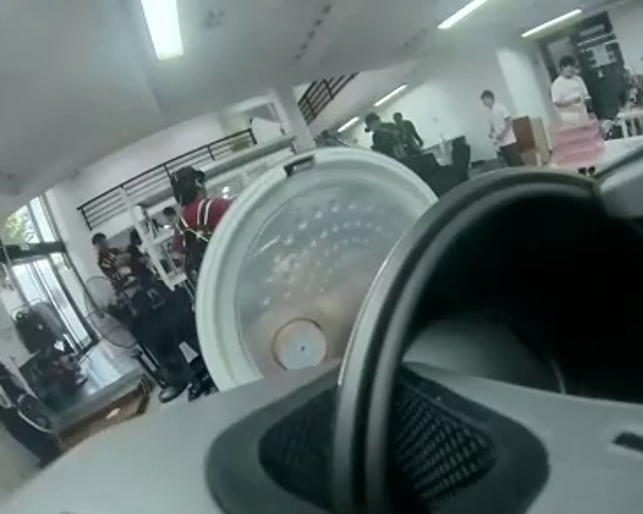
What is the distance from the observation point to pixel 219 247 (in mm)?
189

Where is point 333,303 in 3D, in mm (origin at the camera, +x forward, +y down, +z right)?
(241, 42, 11)

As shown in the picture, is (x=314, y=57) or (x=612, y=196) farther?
(x=314, y=57)

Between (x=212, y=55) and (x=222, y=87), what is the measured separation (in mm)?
693

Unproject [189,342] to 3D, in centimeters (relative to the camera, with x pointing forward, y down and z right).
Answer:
(202.1, 66.7, -104.0)

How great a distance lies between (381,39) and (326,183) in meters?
4.35

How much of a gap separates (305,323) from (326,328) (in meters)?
0.02

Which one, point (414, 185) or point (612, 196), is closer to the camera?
point (612, 196)

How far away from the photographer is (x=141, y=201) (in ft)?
8.20

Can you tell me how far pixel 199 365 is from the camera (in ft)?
6.65

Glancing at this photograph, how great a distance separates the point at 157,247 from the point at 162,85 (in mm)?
1655

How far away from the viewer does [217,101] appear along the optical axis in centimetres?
292.3

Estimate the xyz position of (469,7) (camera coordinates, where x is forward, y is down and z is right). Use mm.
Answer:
(1951, -2816, 1534)

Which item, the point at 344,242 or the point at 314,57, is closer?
the point at 344,242

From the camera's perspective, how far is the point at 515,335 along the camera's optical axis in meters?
0.14

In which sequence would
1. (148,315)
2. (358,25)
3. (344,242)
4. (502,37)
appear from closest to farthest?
(344,242) < (148,315) < (358,25) < (502,37)

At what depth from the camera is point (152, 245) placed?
8.088 feet

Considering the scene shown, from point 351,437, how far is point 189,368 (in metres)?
2.28

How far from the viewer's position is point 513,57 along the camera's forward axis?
3505 millimetres

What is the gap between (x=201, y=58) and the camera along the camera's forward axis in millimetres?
2217

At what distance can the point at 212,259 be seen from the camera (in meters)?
0.19

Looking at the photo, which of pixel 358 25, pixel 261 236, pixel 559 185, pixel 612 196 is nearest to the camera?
pixel 612 196

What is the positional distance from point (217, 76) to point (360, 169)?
11.243 ft
